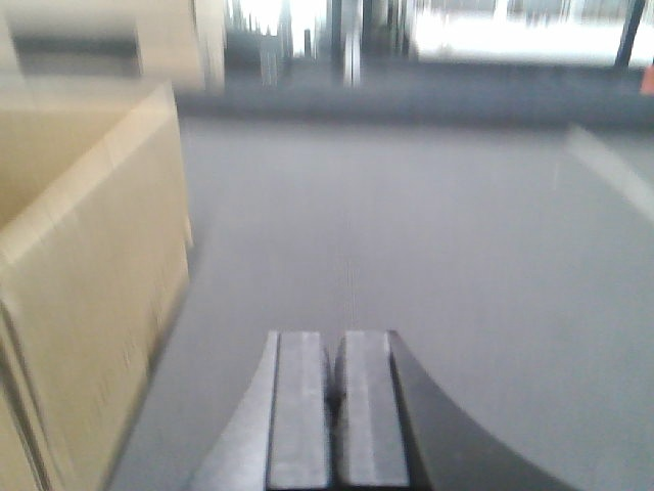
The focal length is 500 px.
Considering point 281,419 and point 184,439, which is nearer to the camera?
point 281,419

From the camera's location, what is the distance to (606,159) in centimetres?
92.4

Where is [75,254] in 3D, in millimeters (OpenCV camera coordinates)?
(-144, 14, 291)

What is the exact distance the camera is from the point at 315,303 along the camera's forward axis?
537 millimetres

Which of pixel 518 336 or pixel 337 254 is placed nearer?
pixel 518 336

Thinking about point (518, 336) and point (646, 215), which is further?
point (646, 215)

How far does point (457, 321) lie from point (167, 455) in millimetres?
298

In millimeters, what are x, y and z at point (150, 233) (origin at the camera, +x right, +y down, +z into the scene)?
(-146, 4, 421)

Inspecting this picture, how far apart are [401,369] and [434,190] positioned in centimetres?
72.3

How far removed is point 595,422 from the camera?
0.409 metres

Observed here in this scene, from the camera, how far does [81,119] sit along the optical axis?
0.491 meters

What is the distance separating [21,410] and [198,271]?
0.336m

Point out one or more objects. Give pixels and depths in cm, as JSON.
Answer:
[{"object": "carton", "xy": [92, 275], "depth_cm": 31.6}]

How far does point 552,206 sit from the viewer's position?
758mm

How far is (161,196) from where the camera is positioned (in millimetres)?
447

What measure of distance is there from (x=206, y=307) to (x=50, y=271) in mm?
270

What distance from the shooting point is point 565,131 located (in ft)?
3.312

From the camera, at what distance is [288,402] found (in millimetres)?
87
